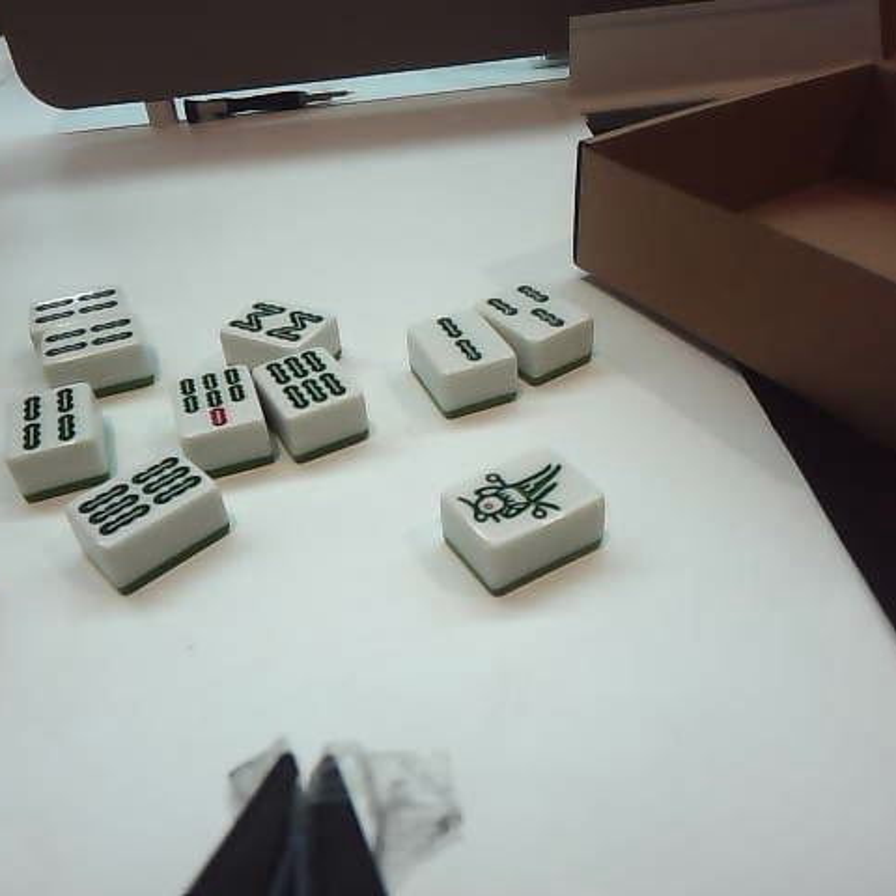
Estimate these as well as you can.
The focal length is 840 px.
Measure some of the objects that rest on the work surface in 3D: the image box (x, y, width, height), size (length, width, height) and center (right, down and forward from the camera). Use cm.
white mahjong tile: [441, 450, 164, 144]; [4.5, 3.2, 2.2]; [2.3, 2.6, 27.5] cm

